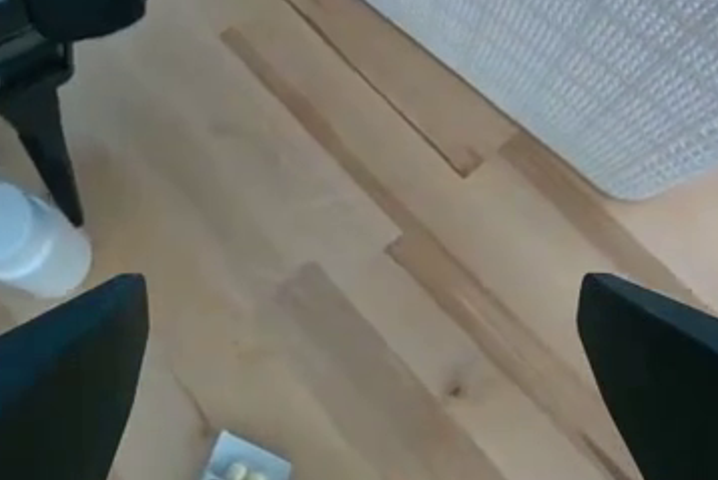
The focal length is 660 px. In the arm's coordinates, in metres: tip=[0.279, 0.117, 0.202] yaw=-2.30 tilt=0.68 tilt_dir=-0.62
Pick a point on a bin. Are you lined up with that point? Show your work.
Bin: pixel (644, 3)
Where the gripper would land, going straight down: (382, 382)
Offset right in the picture ≈ 0.089 m
Offset up in the picture ≈ 0.114 m
Picture right, in the arm's axes = (cos(yaw), sin(yaw)) = (cos(-2.30), sin(-2.30)) = (-0.666, -0.746)
Picture up, in the arm's axes = (-sin(yaw), cos(yaw)) = (0.746, -0.666)
Move = offset right × picture right + offset up × picture up = 0.089 × (-0.666, -0.746) + 0.114 × (0.746, -0.666) = (0.026, -0.142) m
Goal = tip + move = (0.279, 0.117) + (0.026, -0.142) = (0.305, -0.025) m
Length of the move = √(0.026² + (-0.142)²) = 0.144 m
Lined up (within 0.02 m)? 0.144 ≥ 0.02, so no
